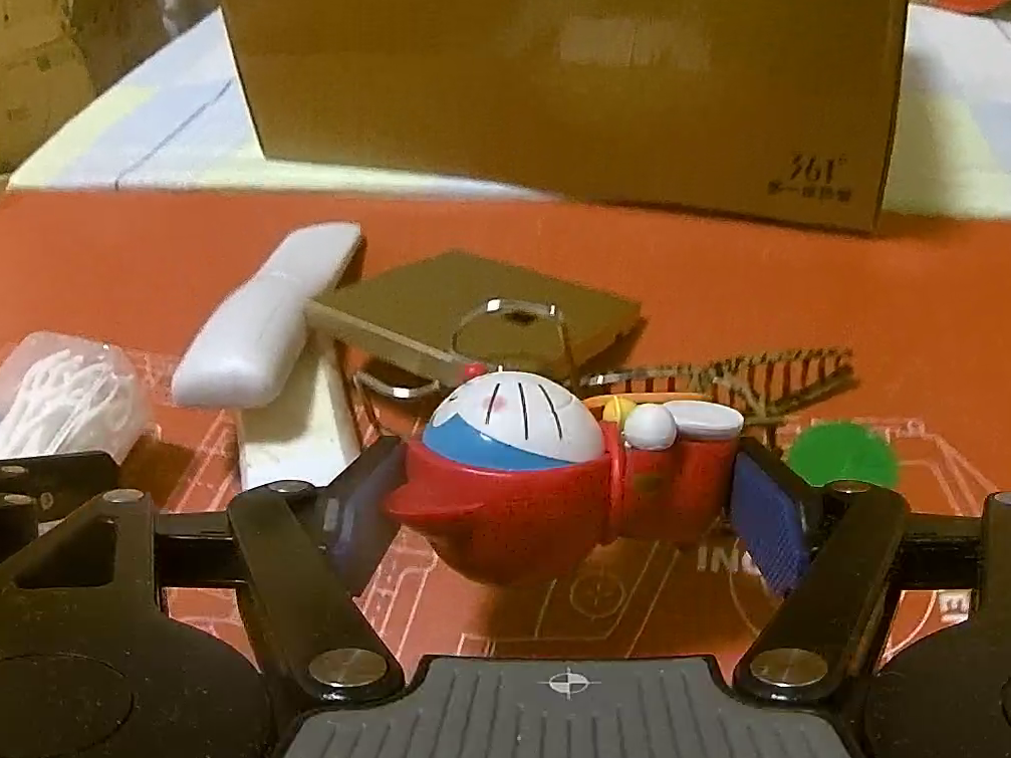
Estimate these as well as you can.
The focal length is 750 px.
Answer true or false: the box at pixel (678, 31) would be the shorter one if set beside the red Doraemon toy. False
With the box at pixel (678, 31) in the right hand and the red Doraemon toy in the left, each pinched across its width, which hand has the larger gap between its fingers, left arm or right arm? Right arm
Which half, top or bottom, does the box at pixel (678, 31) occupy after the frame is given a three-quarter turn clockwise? Top
